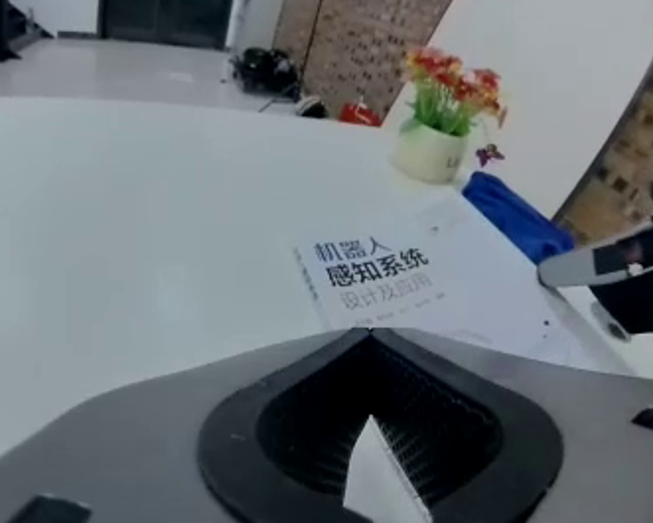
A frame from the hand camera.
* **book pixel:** (375, 269)
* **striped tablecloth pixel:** No striped tablecloth visible
